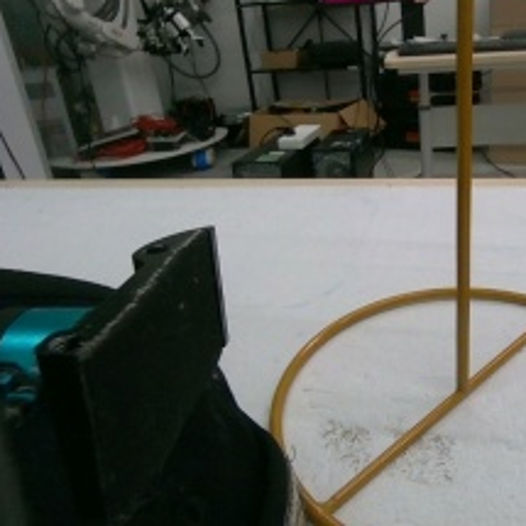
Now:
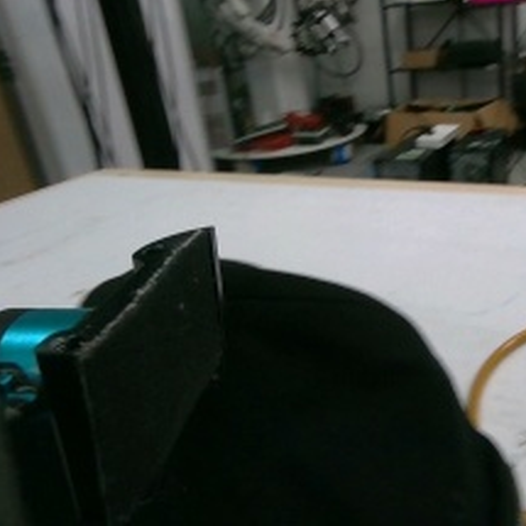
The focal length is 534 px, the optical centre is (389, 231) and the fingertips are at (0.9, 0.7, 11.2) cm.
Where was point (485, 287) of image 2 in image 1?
[309, 278]
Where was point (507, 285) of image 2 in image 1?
[332, 274]
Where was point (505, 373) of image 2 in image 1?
[317, 363]
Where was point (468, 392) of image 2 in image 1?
[275, 388]
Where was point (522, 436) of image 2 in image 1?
[328, 426]
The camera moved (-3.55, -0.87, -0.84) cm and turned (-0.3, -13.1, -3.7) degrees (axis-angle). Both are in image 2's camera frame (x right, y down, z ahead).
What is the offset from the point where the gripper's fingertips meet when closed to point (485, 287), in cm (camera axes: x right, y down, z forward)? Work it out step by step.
Match in image 1: (309, 278)
Lens distortion: small
With the camera's turn undone = (309, 278) rotated by (0.3, 13.1, 3.7) degrees = (429, 274)
Disparity in x = 429 - 485 = -56 px
Pixels from centre = 429 - 389 = 40 px
Depth = (focal length * move right - pixels from centre * move ahead) / disparity = (534 * (-3.55) - 40 * (-0.84)) / (-56) = (-1895.7 - (-33.6)) / (-56) = -1862.1 / (-56) = 33.3 cm
Right of the camera = (x - centre x) * depth / focal length = (485 - 389) * 33.3 / 534 = 6.0 cm
Down from the camera = (y - centre y) * depth / focal length = (287 - 231) * 33.3 / 534 = 3.5 cm
From the fingertips = (right, down, depth) - fingertips = (6.0, 3.5, 33.3) - (0.9, 0.7, 11.2) = (5.1, 2.8, 22.1) cm
Between the fingers? no
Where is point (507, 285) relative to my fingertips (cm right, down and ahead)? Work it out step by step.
Match in image 1: (332, 274)
Lens distortion: small
With the camera's turn undone = (332, 274) rotated by (0.3, 13.1, 3.7) degrees = (452, 271)
Disparity in x = 452 - 507 = -55 px
Pixels from centre = 452 - 389 = 63 px
Depth = (focal length * move right - pixels from centre * move ahead) / disparity = (534 * (-3.55) - 63 * (-0.84)) / (-55) = (-1895.7 - (-52.92)) / (-55) = -1842.78 / (-55) = 33.5 cm
Right of the camera = (x - centre x) * depth / focal length = (507 - 389) * 33.5 / 534 = 7.4 cm
Down from the camera = (y - centre y) * depth / focal length = (285 - 231) * 33.5 / 534 = 3.4 cm
From the fingertips = (right, down, depth) - fingertips = (7.4, 3.4, 33.5) - (0.9, 0.7, 11.2) = (6.5, 2.7, 22.3) cm
Between the fingers? no
